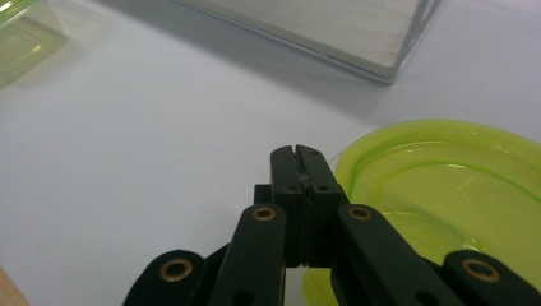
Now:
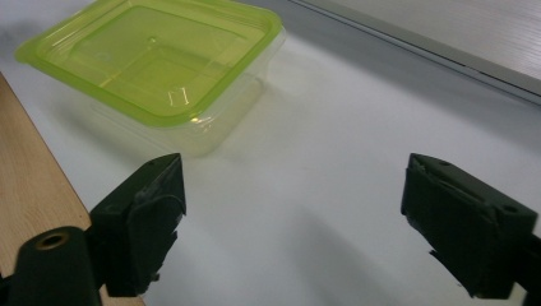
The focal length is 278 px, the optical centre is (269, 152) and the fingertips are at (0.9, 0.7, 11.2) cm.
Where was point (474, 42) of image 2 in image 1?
[323, 31]
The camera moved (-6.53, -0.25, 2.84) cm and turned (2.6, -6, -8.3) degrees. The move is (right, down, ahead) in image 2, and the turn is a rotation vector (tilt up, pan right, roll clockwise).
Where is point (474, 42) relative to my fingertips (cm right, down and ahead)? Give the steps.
Same point in image 1: (323, 31)
Lens distortion: small
Without the rotation = (323, 31) rotated by (-2.6, 6, 8.3) degrees = (369, 54)
Disparity in x = 369 - 474 = -105 px
Pixels from centre = 369 - 269 = 100 px
Depth = (focal length × move right - pixels from centre × move ahead) / disparity = (278 × (-6.53) - 100 × 2.84) / (-105) = (-1815.34 - 284) / (-105) = -2099.34 / (-105) = 20.0 cm
Right of the camera = (x - centre x) × depth / focal length = (474 - 269) × 20.0 / 278 = 14.7 cm
Down from the camera = (y - centre y) × depth / focal length = (42 - 152) × 20.0 / 278 = -7.9 cm
Offset = (right, down, depth) - fingertips = (14.7, -7.9, 20.0) - (0.9, 0.7, 11.2) = (13.8, -8.6, 8.8) cm
Would the fingertips close on that exact spot? no
